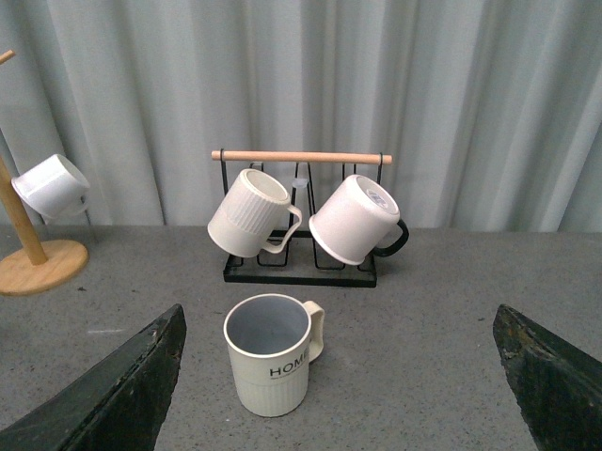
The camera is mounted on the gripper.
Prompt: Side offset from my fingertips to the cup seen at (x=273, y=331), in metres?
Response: Lining my fingers up with the cup seen at (x=273, y=331) takes a sideways move of 0.040 m to the left.

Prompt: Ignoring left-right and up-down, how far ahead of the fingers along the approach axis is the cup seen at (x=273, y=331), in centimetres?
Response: Measured along the approach axis, the fingertips are short of the cup seen at (x=273, y=331) by 22.8 cm.

